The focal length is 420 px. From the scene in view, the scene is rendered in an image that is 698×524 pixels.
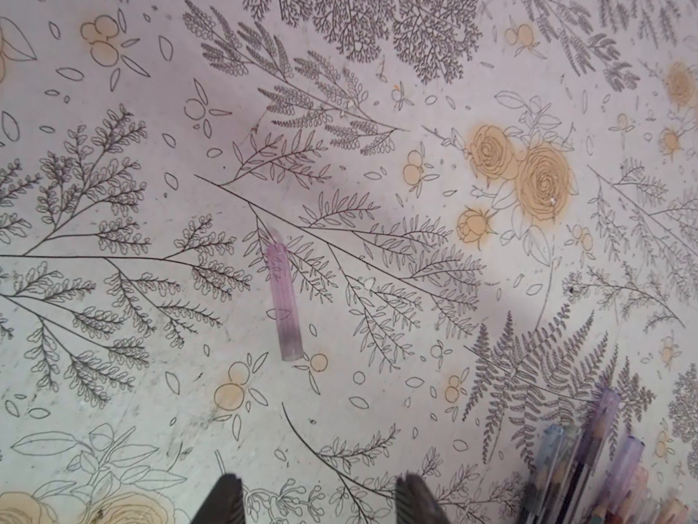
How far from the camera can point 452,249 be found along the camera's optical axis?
22.6 cm

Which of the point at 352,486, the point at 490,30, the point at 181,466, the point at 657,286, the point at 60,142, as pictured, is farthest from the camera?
the point at 657,286

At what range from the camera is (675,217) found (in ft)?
0.992

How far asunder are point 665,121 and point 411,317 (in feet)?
0.746

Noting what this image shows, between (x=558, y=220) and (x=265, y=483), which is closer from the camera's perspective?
(x=265, y=483)

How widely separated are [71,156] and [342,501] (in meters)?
0.182

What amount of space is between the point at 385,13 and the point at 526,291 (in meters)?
0.159

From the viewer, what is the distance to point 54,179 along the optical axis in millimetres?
151

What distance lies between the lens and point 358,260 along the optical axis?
20.4 centimetres

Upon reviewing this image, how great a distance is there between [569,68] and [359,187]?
15.7 cm

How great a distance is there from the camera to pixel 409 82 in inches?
8.35

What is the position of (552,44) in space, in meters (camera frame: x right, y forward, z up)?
(0.117, 0.251, 0.119)

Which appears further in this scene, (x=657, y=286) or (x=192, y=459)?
(x=657, y=286)

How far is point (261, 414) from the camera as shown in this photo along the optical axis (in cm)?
18.6

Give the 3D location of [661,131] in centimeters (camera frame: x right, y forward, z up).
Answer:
(20.7, 29.4, 8.2)

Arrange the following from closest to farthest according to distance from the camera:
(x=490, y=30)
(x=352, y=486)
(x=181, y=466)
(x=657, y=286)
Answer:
(x=181, y=466)
(x=352, y=486)
(x=490, y=30)
(x=657, y=286)

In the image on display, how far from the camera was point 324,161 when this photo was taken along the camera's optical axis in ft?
0.639

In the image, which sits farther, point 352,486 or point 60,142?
point 352,486

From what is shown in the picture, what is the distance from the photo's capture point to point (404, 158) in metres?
0.212

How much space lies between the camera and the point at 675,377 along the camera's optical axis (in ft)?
1.008

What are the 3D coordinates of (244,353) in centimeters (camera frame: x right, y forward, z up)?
(-4.6, 18.2, -3.7)

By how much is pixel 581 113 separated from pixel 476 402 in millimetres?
172

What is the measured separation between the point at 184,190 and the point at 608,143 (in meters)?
0.254
